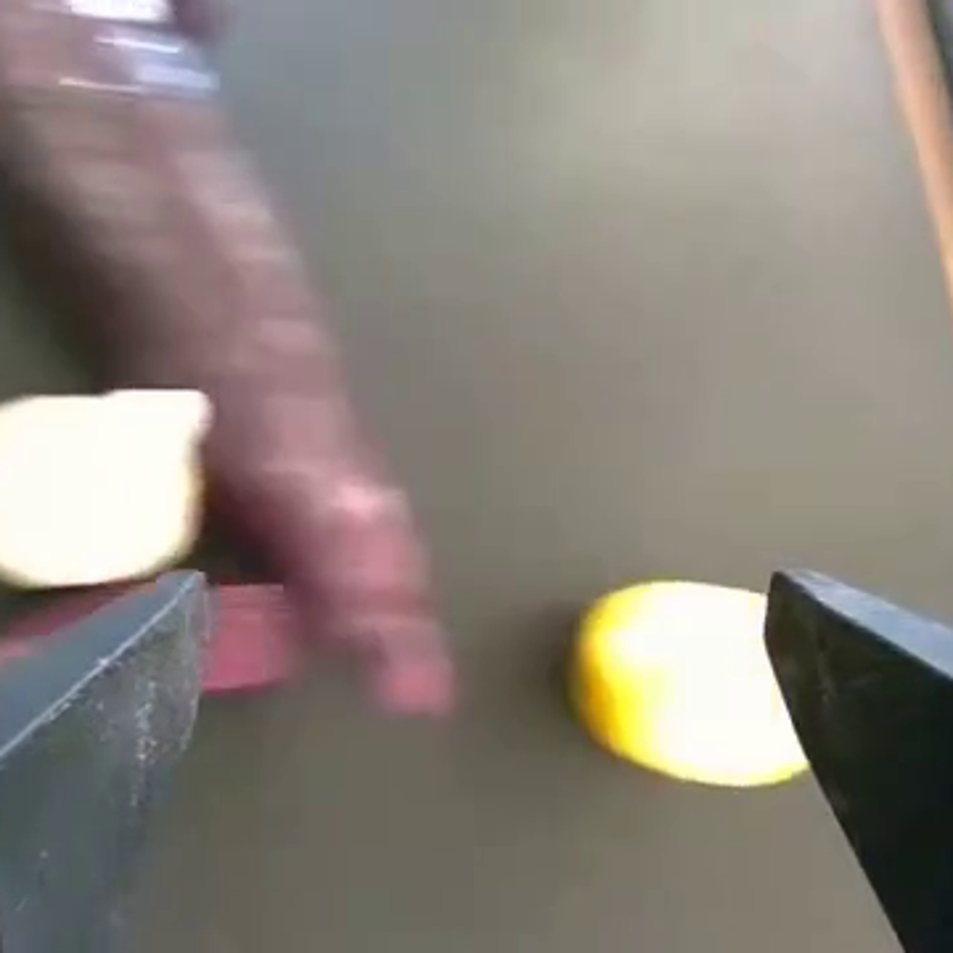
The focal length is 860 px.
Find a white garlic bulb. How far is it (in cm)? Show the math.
Location: (75, 491)
Edges: (69, 395), (80, 586)
Span in the image = sqrt((80 - 69)^2 + (586 - 395)^2) = 191 px
Real span: about 3.4 cm
Distance from the camera = focal length * real span / span in the image = 860 * 3.4 / 191 = 15.3 cm
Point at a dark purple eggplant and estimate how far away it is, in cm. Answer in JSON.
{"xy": [207, 345], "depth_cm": 15.4}
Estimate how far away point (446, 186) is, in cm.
23.9
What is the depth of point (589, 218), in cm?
26.9
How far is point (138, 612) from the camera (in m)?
0.09
